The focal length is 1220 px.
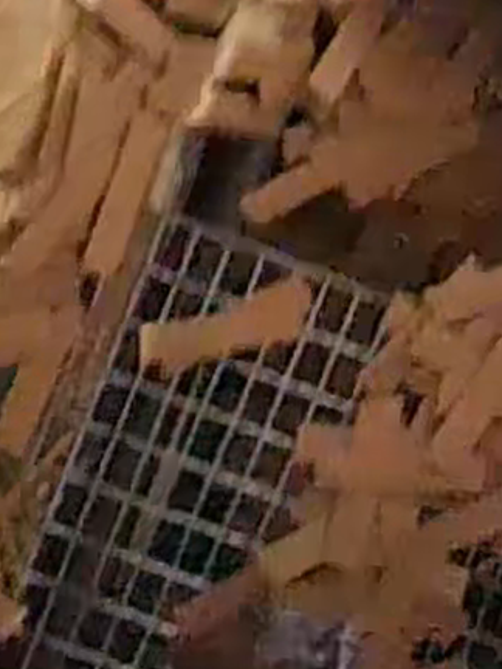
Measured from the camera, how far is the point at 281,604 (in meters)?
1.200

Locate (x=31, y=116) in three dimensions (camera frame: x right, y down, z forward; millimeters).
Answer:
(-215, -213, 1187)

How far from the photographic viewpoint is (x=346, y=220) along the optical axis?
4.346 feet

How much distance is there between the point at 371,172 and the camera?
131.5cm

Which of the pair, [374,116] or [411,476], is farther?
[374,116]

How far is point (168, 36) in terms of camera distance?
1.194 meters

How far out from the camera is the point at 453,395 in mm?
1197

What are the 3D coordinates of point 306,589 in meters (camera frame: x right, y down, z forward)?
(0.054, 0.250, 1.196)

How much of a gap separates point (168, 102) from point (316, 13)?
0.183m

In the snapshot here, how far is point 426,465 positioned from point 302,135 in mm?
367

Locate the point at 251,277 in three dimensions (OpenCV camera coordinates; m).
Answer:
(0.001, -0.056, 1.198)

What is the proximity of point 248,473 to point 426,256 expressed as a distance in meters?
0.319

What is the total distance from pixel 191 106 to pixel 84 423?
0.335 meters

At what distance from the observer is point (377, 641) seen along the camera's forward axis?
46.42 inches

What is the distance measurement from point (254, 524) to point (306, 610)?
3.84 inches

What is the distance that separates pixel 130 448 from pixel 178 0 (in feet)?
1.465

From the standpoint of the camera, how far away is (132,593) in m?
1.230

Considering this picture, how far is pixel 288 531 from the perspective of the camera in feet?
3.927

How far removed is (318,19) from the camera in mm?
1247
